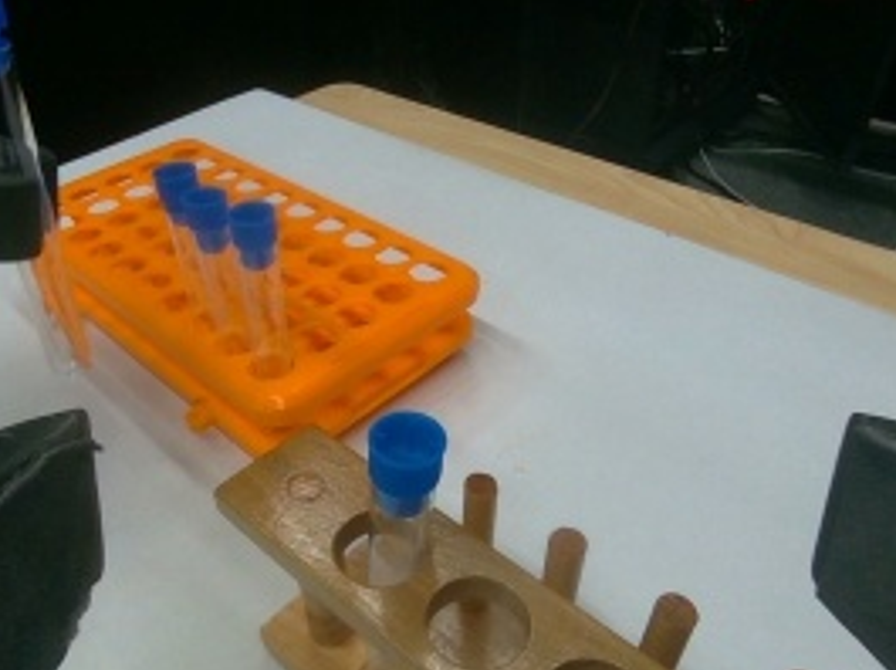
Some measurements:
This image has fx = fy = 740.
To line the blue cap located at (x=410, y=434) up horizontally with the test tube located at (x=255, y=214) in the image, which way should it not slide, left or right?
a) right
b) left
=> a)
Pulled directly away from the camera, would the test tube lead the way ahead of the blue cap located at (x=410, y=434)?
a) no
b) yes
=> b)
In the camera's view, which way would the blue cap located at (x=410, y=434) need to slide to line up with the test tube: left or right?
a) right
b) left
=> b)
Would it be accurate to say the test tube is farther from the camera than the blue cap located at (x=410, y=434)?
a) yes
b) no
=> a)
